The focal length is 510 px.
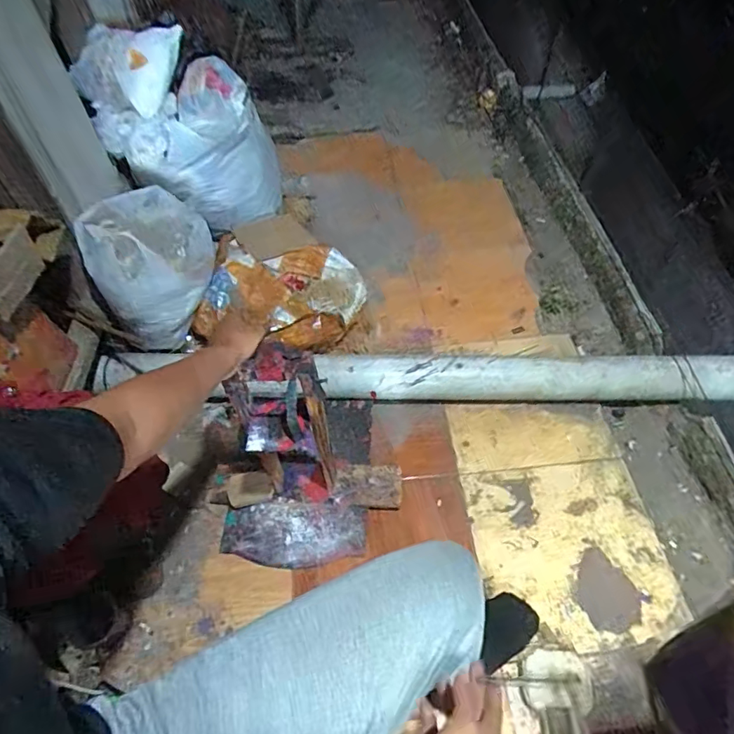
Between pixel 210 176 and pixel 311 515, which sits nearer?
pixel 311 515

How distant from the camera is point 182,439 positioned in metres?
1.28

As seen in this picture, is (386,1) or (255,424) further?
(386,1)

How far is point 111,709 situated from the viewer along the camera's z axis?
0.48 m

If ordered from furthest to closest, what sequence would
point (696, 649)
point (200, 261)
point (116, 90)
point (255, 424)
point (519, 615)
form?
1. point (116, 90)
2. point (200, 261)
3. point (519, 615)
4. point (255, 424)
5. point (696, 649)

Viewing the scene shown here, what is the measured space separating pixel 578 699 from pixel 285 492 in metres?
0.69

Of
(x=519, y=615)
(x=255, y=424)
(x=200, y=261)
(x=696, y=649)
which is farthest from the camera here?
(x=200, y=261)

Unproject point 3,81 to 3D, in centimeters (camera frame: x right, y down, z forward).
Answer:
(-69.7, -54.8, 98.3)

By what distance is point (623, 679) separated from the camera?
3.207 feet

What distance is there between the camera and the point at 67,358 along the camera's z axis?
3.512 feet

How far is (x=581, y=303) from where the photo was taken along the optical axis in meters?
1.53

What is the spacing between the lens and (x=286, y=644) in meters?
0.51

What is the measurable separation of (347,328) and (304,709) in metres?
0.99

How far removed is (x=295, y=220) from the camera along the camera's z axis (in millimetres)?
1726

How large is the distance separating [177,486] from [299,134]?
1.49 meters

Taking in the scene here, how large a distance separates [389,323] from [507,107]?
3.611 feet

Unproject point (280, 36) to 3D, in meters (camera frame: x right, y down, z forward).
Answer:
(-0.360, -1.373, 2.128)

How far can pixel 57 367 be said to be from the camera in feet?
3.45

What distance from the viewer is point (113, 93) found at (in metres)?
1.30

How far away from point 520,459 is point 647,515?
290 mm

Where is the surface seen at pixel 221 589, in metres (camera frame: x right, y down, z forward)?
(-0.308, 0.469, 1.084)

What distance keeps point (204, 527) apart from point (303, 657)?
73.7 centimetres
